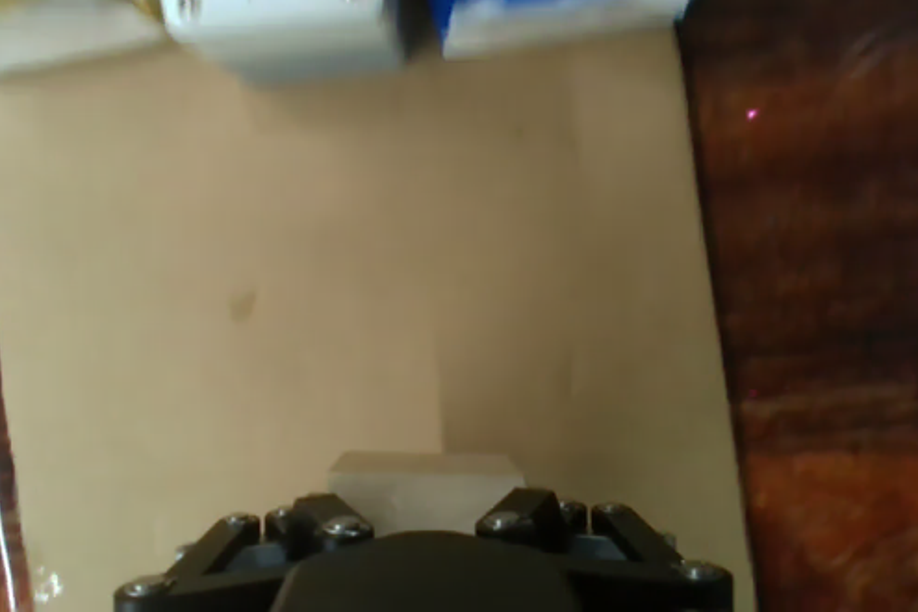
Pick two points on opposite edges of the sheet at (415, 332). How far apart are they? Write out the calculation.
Actual size ≈ 29.2 cm
Opposite edges: (1, 350), (712, 320)
Size in the image = √((712 - 1)² + (350 - 320)²) = 712 px
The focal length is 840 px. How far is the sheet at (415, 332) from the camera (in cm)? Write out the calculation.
Depth = focal length · actual size / size in the image = 840 · 29.2 / 712 = 34.4 cm
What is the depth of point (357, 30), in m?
0.28
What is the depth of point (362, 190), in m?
0.34
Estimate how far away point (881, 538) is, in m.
0.33
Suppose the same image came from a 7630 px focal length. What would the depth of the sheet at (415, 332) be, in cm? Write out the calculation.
Depth = focal length · actual size / size in the image = 7630 · 29.2 / 712 = 312.9 cm
